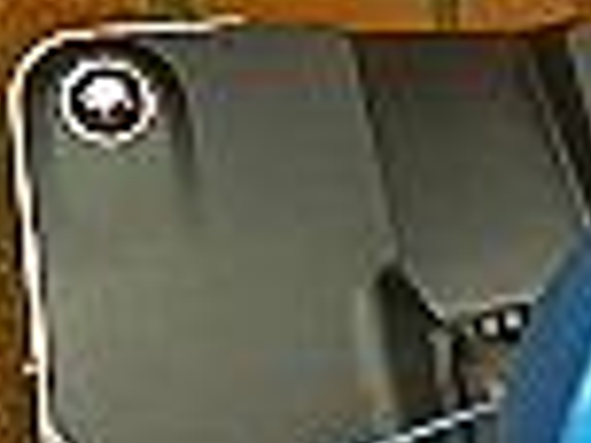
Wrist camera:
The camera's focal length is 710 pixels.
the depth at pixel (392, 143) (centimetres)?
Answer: 53.9
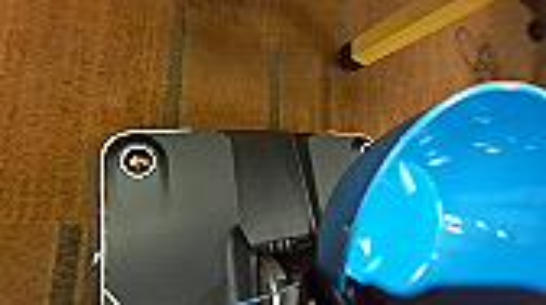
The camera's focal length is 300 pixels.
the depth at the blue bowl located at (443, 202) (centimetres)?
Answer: 19.2
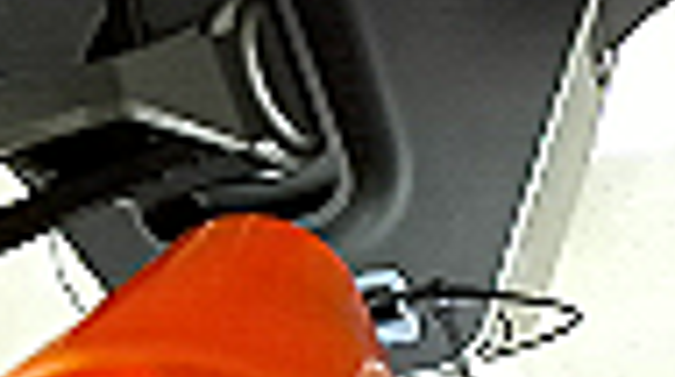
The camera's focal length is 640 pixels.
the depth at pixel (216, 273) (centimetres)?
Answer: 14.8
